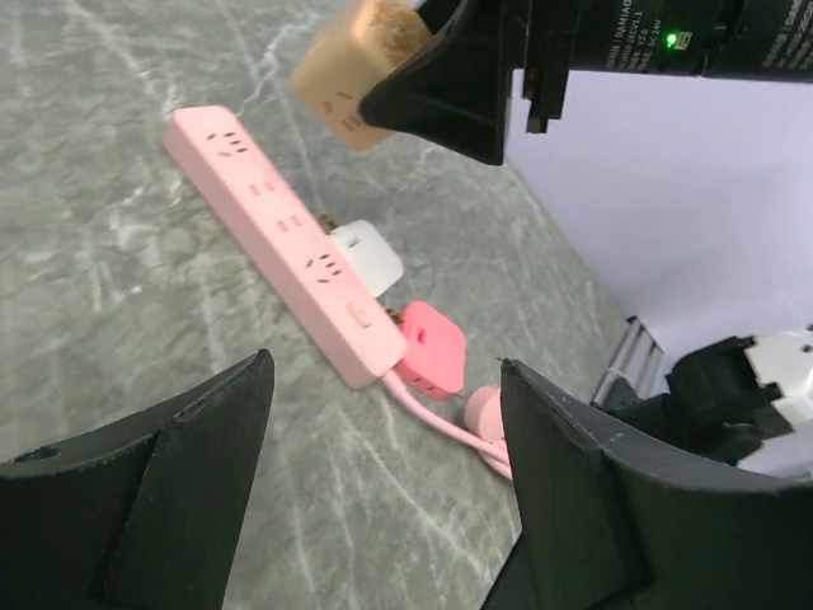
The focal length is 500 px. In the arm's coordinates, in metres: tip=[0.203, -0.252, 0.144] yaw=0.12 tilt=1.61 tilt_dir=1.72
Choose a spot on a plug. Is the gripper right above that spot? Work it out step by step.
Plug: pixel (430, 346)
Going straight down, the gripper lands at: (209, 495)
Gap right in the image ≈ 0.119 m
Gap up in the image ≈ 0.133 m
Image right, in the arm's axes = (cos(yaw), sin(yaw)) = (cos(0.12), sin(0.12)) = (0.993, 0.120)
Image up, in the arm's axes = (-sin(yaw), cos(yaw)) = (-0.120, 0.993)
Move = gap right × image right + gap up × image up = 0.119 × (0.993, 0.120) + 0.133 × (-0.120, 0.993) = (0.102, 0.146) m
Goal = tip + move = (0.203, -0.252) + (0.102, 0.146) = (0.305, -0.106) m
Distance to move = √(0.102² + 0.146²) = 0.178 m
Lined up (within 0.02 m)? 0.178 ≥ 0.02, so no
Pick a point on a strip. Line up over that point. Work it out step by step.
Strip: pixel (273, 229)
Going straight down, the gripper lands at: (209, 495)
Gap right in the image ≈ -0.016 m, after correcting for the viewing angle (in raw pixels, the point is right of the landing spot)
Gap up in the image ≈ 0.146 m
Image right, in the arm's axes = (cos(yaw), sin(yaw)) = (cos(0.12), sin(0.12)) = (0.993, 0.120)
Image up, in the arm's axes = (-sin(yaw), cos(yaw)) = (-0.120, 0.993)
Move = gap right × image right + gap up × image up = -0.016 × (0.993, 0.120) + 0.146 × (-0.120, 0.993) = (-0.033, 0.143) m
Goal = tip + move = (0.203, -0.252) + (-0.033, 0.143) = (0.170, -0.109) m
Distance to move = √((-0.033)² + 0.143²) = 0.147 m
Lined up already (within 0.02 m)? 0.147 ≥ 0.02, so no
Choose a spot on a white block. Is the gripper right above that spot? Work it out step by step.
White block: pixel (369, 250)
Going straight down, the gripper lands at: (209, 495)
Gap right in the image ≈ 0.058 m
Gap up in the image ≈ 0.188 m
Image right, in the arm's axes = (cos(yaw), sin(yaw)) = (cos(0.12), sin(0.12)) = (0.993, 0.120)
Image up, in the arm's axes = (-sin(yaw), cos(yaw)) = (-0.120, 0.993)
Move = gap right × image right + gap up × image up = 0.058 × (0.993, 0.120) + 0.188 × (-0.120, 0.993) = (0.035, 0.194) m
Goal = tip + move = (0.203, -0.252) + (0.035, 0.194) = (0.238, -0.058) m
Distance to move = √(0.035² + 0.194²) = 0.197 m
Lined up (within 0.02 m)? 0.197 ≥ 0.02, so no
